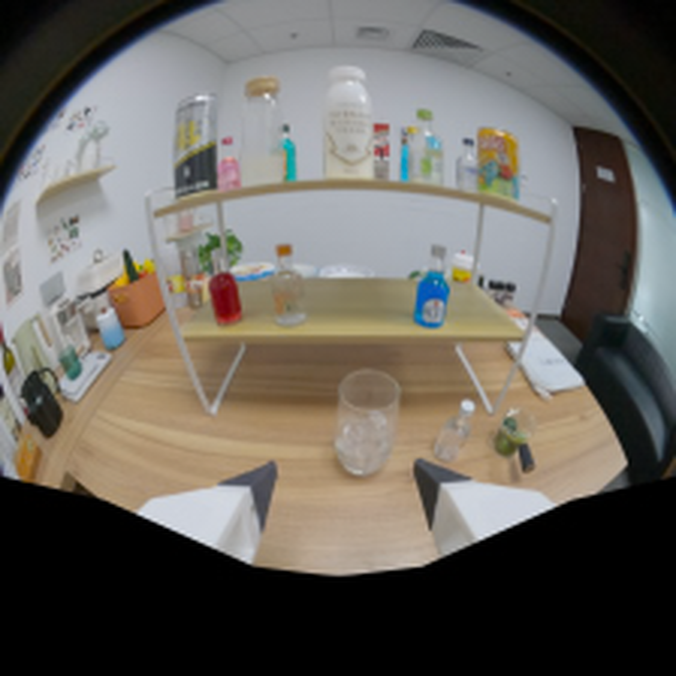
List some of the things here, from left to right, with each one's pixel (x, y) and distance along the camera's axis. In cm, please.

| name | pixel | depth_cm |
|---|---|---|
| orange basket | [140, 303] | 61.1 |
| red liquid bottle | [224, 291] | 29.9 |
| small clear glass bottle | [288, 291] | 29.4 |
| two-tier wooden shelf rack | [339, 309] | 36.0 |
| clear drinking glass | [369, 399] | 31.1 |
| small clear glass bottle | [427, 149] | 20.6 |
| blue liquid bottle | [433, 294] | 29.0 |
| white bottle | [454, 433] | 29.0 |
| white bottle | [466, 173] | 28.9 |
| yellow beverage can | [496, 149] | 19.0 |
| glass cup with limes | [517, 427] | 30.3 |

